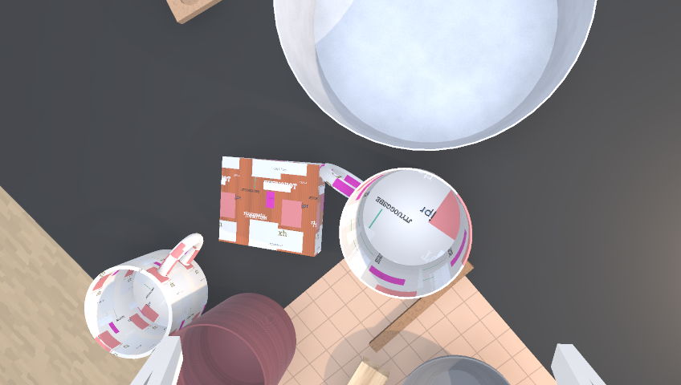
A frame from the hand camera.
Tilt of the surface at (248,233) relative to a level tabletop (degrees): 16
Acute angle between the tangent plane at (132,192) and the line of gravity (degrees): 90
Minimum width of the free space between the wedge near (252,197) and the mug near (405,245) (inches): 0.5
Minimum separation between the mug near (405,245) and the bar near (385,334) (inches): 0.6
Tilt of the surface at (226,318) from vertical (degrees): 1
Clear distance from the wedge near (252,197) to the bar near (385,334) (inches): 3.6
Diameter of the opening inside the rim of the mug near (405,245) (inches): 3.7
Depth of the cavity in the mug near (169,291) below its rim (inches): 2.9
